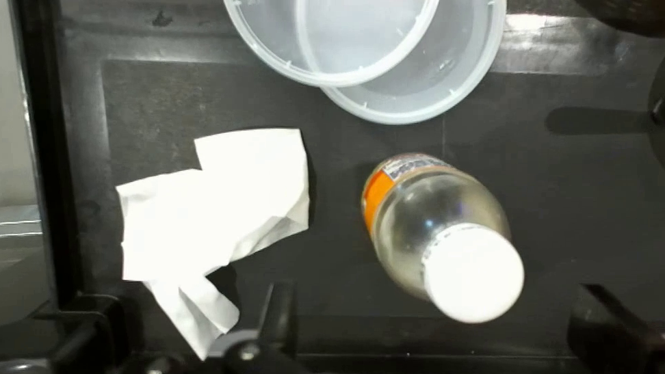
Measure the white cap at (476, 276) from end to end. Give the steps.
True span ≈ 3.5 cm
Edges: (434, 241), (511, 306)
Span in pixels = √((511 − 434)² + (306 − 241)²) = 101 px
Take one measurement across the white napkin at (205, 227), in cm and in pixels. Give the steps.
True span ≈ 13.7 cm
Edges: (146, 286), (300, 135)
Span in pixels = √((300 − 146)² + (286 − 135)²) = 216 px
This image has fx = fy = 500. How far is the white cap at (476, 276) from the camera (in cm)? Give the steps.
Distance from the camera = focal length × true span ÷ span in pixels = 500 × 3.5 ÷ 101 = 17.3 cm
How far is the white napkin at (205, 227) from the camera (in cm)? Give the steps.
Distance from the camera = focal length × true span ÷ span in pixels = 500 × 13.7 ÷ 216 = 31.7 cm
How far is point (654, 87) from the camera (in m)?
0.302
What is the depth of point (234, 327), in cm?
34.7
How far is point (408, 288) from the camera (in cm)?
20.9
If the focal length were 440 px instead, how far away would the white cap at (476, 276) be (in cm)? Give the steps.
Distance from the camera = focal length × true span ÷ span in pixels = 440 × 3.5 ÷ 101 = 15.2 cm
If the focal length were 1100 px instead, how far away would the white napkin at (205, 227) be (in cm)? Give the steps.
Distance from the camera = focal length × true span ÷ span in pixels = 1100 × 13.7 ÷ 216 = 69.8 cm
